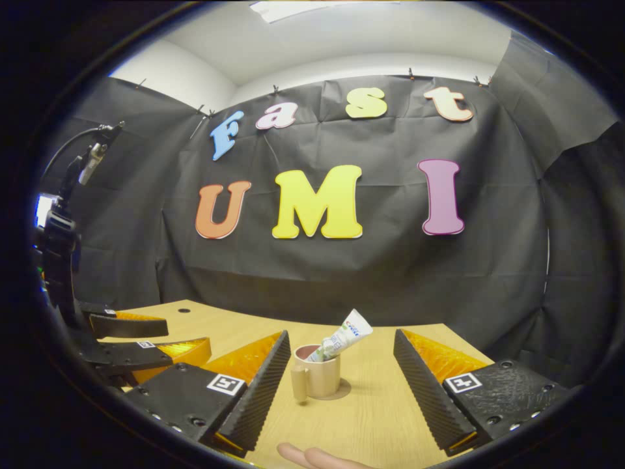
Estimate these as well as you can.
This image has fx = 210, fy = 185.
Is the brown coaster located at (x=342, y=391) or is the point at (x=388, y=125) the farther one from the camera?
The more distant is the point at (x=388, y=125).
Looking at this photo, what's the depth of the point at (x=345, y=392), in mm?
282 mm, roughly.
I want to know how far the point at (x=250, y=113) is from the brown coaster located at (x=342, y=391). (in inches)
Straight line: 60.5 in.
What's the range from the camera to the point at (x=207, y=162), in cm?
That's 111.3 cm.
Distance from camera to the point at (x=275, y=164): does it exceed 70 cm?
Yes.
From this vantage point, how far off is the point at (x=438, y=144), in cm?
The depth is 63.9 cm.
